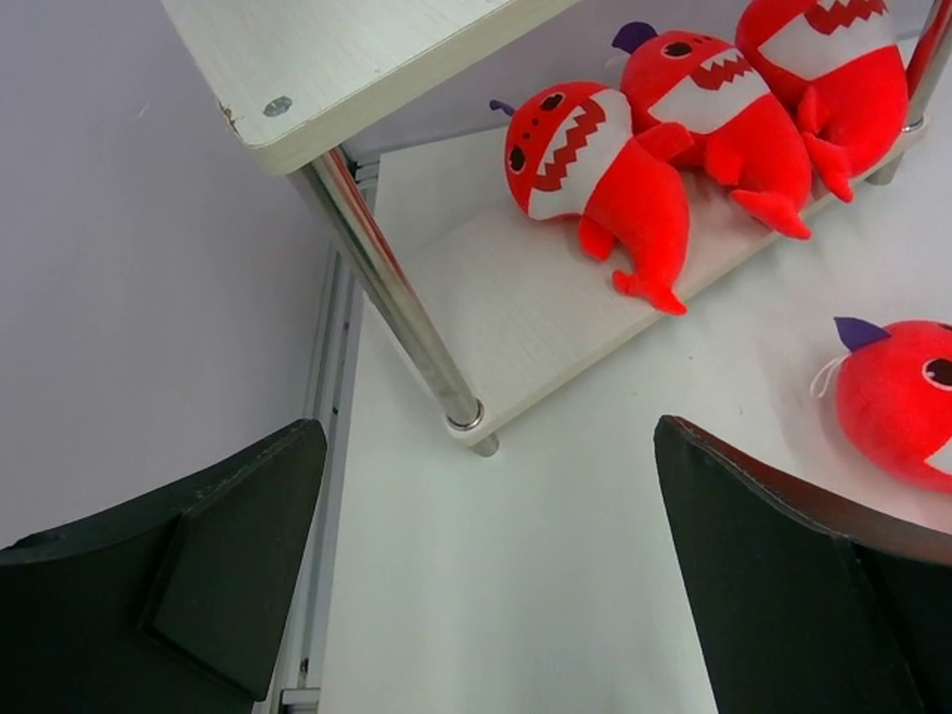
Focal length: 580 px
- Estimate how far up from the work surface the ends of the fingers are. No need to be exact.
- About 33 centimeters
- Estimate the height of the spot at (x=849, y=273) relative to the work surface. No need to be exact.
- About 0 centimeters
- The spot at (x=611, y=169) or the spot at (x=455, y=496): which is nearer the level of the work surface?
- The spot at (x=455, y=496)
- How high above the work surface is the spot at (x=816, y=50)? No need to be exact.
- About 14 centimeters
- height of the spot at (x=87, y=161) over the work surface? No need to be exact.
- About 27 centimeters
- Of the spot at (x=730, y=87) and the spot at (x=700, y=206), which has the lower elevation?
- The spot at (x=700, y=206)
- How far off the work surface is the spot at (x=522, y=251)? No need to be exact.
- About 7 centimeters
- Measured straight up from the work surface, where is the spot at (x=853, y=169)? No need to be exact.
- About 9 centimeters
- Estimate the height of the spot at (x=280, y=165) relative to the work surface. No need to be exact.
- About 34 centimeters
